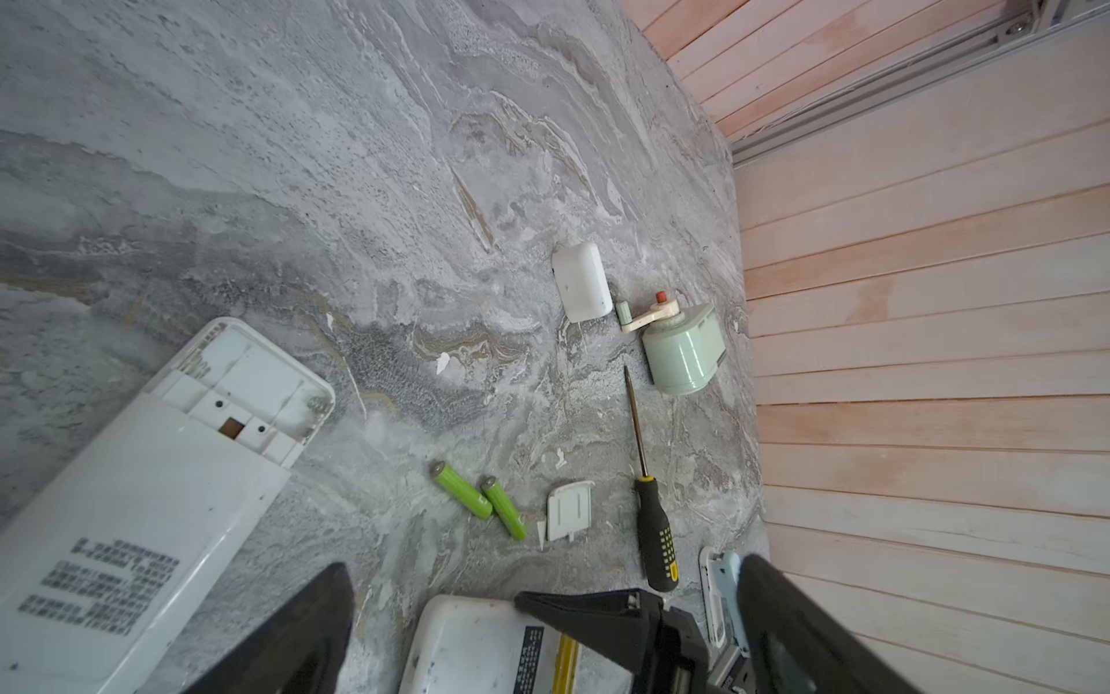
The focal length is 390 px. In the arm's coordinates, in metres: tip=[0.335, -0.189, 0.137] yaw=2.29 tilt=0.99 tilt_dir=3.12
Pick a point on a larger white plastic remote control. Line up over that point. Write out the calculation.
Larger white plastic remote control: at (151, 480)
Where the gripper would land: (341, 518)
Error right in the image ≈ -0.066 m
Error up in the image ≈ 0.020 m
Image right, in the arm's axes = (cos(yaw), sin(yaw)) = (cos(2.29), sin(2.29)) = (-0.659, 0.752)
Image up, in the arm's axes = (-sin(yaw), cos(yaw)) = (-0.752, -0.659)
Move = error right × image right + error up × image up = -0.066 × (-0.659, 0.752) + 0.020 × (-0.752, -0.659) = (0.028, -0.063) m
Goal = tip + move = (0.335, -0.189) + (0.028, -0.063) = (0.363, -0.252) m
Length of the move = √(0.028² + (-0.063)²) = 0.069 m
Already lined up (within 0.02 m)? 0.069 ≥ 0.02, so no
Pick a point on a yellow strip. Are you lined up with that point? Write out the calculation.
Yellow strip: at (564, 661)
Where the gripper would land: (341, 518)
Error right in the image ≈ 0.141 m
Error up in the image ≈ -0.099 m
Image right, in the arm's axes = (cos(yaw), sin(yaw)) = (cos(2.29), sin(2.29)) = (-0.659, 0.752)
Image up, in the arm's axes = (-sin(yaw), cos(yaw)) = (-0.752, -0.659)
Move = error right × image right + error up × image up = 0.141 × (-0.659, 0.752) + (-0.099) × (-0.752, -0.659) = (-0.018, 0.171) m
Goal = tip + move = (0.335, -0.189) + (-0.018, 0.171) = (0.317, -0.018) m
Length of the move = √((-0.018)² + 0.171²) = 0.172 m
Lined up (within 0.02 m)? 0.172 ≥ 0.02, so no
